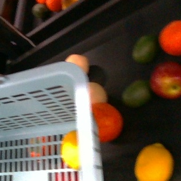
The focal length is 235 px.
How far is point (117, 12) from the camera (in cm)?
74.9
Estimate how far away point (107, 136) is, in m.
0.55
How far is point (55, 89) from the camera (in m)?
0.35
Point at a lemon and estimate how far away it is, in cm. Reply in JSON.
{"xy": [71, 149], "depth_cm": 44.6}
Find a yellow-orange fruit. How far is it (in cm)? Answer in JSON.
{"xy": [154, 165], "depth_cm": 45.0}
